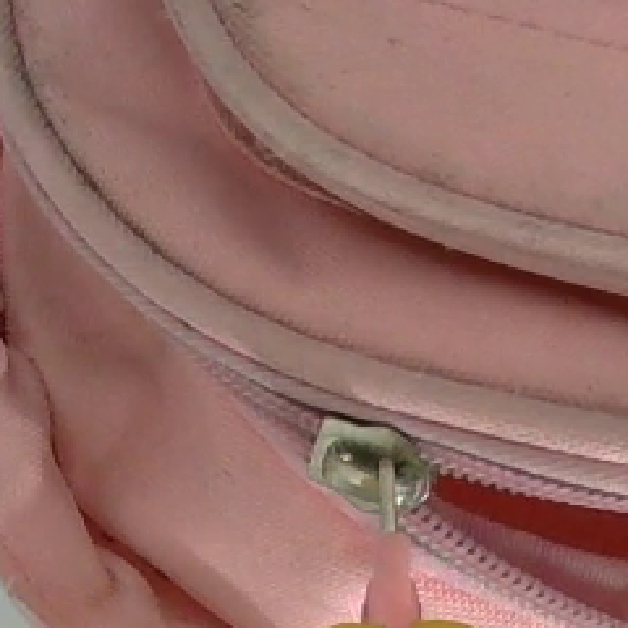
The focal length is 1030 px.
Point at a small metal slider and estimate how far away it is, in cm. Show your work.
Pixel: (362, 459)
Edges: (319, 429), (423, 505)
Size in the image = sqrt((423 - 319)^2 + (505 - 429)^2) = 129 px
Real size ≈ 1.4 cm
Distance from the camera = focal length * real size / size in the image = 1030 * 1.4 / 129 = 11.2 cm
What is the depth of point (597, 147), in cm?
11.8
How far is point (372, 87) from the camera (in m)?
0.116
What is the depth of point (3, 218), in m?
0.143
